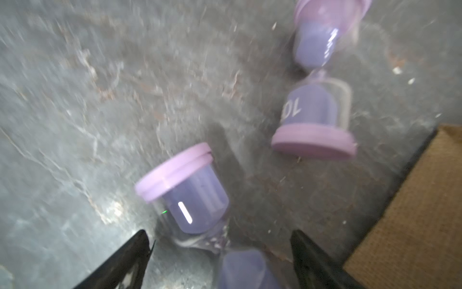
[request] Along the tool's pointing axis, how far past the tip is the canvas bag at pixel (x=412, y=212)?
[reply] 1.4cm
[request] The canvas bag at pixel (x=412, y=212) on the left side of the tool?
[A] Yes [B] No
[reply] B
